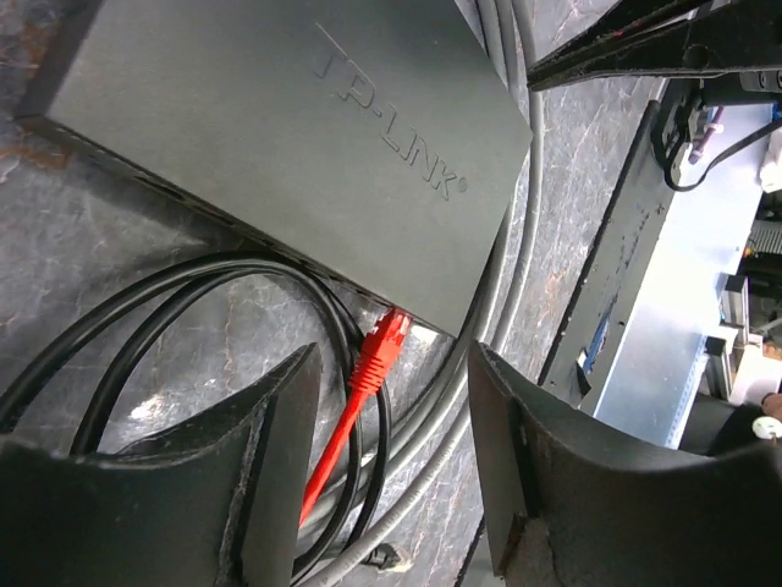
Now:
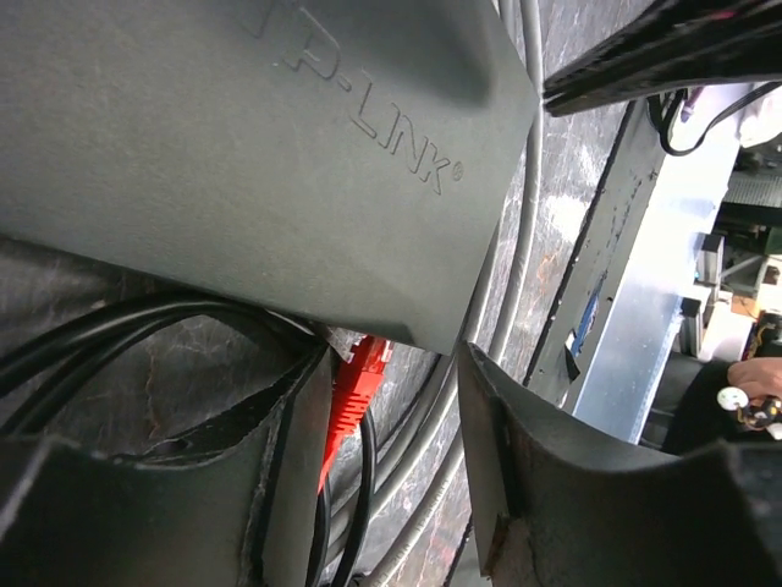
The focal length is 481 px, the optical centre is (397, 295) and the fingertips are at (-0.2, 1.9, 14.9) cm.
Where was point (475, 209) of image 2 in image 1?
[477, 217]
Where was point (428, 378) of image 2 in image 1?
[443, 365]
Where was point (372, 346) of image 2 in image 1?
[392, 321]
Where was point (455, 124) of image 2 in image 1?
[461, 147]
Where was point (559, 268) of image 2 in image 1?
[567, 287]
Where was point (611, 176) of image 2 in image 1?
[617, 208]
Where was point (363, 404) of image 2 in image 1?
[383, 370]
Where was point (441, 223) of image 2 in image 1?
[448, 223]
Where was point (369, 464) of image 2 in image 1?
[385, 436]
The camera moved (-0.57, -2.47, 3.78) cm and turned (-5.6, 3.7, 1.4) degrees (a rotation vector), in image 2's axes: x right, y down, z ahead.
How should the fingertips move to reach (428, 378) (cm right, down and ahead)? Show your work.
Same point in image 1: (443, 365)
Lens distortion: small
Without the rotation = (443, 365) rotated by (5.6, -3.7, -1.4) degrees = (413, 317)
Parallax in y = 317 - 378 = -61 px
Pixels from centre = 317 - 295 = 22 px
Depth = (focal length * move down - pixels from centre * move ahead) / parallax = (481 * (-2.47) - 22 * 3.78) / (-61) = (-1188.07 - 83.16) / (-61) = -1271.23 / (-61) = 20.8 cm
Right of the camera = (x - centre x) * depth / focal length = (428 - 397) * 20.8 / 481 = 1.3 cm
Down from the camera = (y - centre y) * depth / focal length = (378 - 295) * 20.8 / 481 = 3.6 cm
Offset = (right, down, depth) - fingertips = (1.3, 3.6, 20.8) - (-0.2, 1.9, 14.9) = (1.5, 1.7, 5.9) cm
Between the fingers? no
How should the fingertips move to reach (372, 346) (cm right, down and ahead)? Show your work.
Same point in image 1: (392, 321)
Lens distortion: small
Without the rotation = (392, 321) rotated by (5.6, -3.7, -1.4) degrees = (361, 274)
Parallax in y = 274 - 346 = -72 px
Pixels from centre = 274 - 295 = -21 px
Depth = (focal length * move down - pixels from centre * move ahead) / parallax = (481 * (-2.47) - (-21) * 3.78) / (-72) = (-1188.07 - (-79.38)) / (-72) = -1108.69 / (-72) = 15.4 cm
Right of the camera = (x - centre x) * depth / focal length = (372 - 397) * 15.4 / 481 = -0.8 cm
Down from the camera = (y - centre y) * depth / focal length = (346 - 295) * 15.4 / 481 = 1.6 cm
Offset = (right, down, depth) - fingertips = (-0.8, 1.6, 15.4) - (-0.2, 1.9, 14.9) = (-0.6, -0.3, 0.5) cm
Between the fingers? yes
